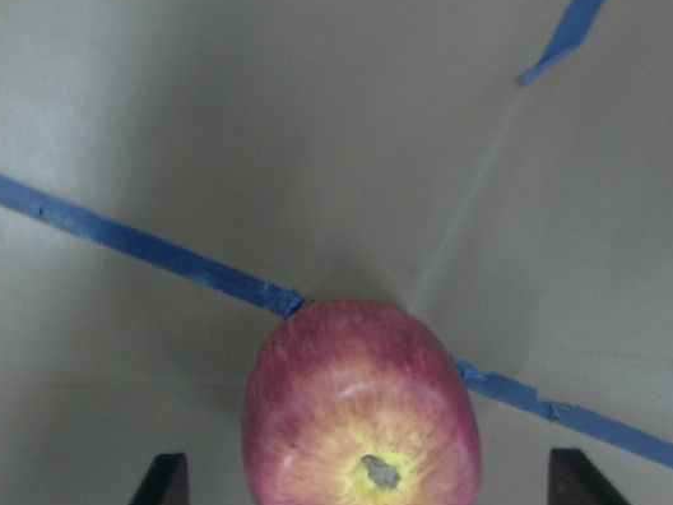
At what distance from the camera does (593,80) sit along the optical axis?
0.193m

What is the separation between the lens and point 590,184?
0.664 ft

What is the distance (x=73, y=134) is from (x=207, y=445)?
123 mm

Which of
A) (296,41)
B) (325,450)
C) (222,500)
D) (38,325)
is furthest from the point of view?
(222,500)

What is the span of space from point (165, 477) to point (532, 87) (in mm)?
158

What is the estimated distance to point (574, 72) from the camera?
192mm

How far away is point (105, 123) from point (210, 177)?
1.50 inches

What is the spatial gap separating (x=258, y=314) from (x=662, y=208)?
145 millimetres

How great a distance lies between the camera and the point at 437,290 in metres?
0.211

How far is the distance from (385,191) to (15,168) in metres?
0.124

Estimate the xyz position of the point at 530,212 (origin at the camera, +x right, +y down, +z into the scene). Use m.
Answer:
(0.066, -0.014, 0.204)

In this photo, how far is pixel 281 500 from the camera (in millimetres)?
153

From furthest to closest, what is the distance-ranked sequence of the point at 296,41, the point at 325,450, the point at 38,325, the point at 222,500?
the point at 222,500
the point at 38,325
the point at 296,41
the point at 325,450

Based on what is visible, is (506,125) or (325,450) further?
(506,125)

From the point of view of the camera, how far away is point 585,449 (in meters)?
0.231

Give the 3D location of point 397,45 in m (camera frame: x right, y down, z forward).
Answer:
(0.019, -0.066, 0.188)

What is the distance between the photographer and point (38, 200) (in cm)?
19.6

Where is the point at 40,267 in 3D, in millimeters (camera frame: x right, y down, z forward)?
(-103, 5, 203)

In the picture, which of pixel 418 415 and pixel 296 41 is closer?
pixel 418 415

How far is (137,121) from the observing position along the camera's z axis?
7.52 inches

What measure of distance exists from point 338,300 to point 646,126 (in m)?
0.118

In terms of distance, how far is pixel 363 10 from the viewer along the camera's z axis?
18.4cm

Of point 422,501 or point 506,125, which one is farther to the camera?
point 506,125
